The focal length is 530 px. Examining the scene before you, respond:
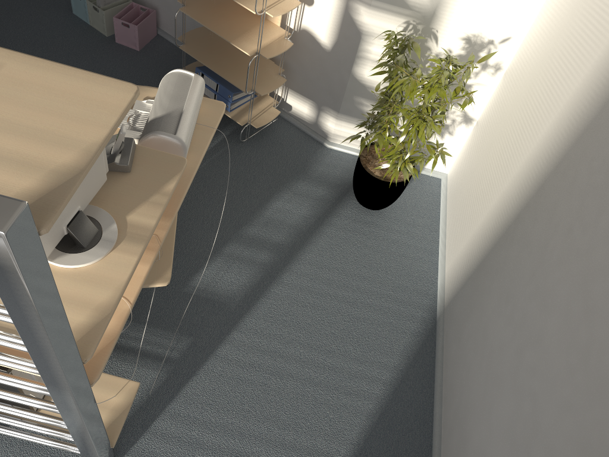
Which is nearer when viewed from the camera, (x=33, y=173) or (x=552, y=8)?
(x=33, y=173)

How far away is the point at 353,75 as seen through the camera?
10.0ft

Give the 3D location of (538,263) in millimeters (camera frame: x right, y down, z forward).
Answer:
(844, 125, 1901)

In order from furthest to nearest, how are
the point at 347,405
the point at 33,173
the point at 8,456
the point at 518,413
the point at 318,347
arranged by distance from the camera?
the point at 318,347 → the point at 347,405 → the point at 8,456 → the point at 518,413 → the point at 33,173

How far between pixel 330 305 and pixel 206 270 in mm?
662

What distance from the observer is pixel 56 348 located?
120 cm

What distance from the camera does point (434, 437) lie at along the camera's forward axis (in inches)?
93.6

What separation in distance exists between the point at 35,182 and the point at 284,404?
1.65 metres

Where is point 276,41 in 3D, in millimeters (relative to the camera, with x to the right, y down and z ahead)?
(-160, -1055, 2983)

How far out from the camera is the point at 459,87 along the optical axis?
2.45m

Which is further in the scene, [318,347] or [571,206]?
[318,347]

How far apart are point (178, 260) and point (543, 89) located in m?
1.90

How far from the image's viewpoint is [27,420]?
1.83 meters

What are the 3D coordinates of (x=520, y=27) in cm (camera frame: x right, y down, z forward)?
(109, -101, 266)

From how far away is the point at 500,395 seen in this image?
192 centimetres

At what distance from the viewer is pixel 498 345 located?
204cm

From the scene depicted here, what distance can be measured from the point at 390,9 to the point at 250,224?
135 cm

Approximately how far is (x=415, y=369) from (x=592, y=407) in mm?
1229

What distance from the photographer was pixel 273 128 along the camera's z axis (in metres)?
3.48

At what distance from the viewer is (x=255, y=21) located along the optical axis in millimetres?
3071

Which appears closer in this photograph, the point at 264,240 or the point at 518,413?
the point at 518,413

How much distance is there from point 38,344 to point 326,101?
2459 millimetres

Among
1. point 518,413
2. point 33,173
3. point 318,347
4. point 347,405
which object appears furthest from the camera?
point 318,347
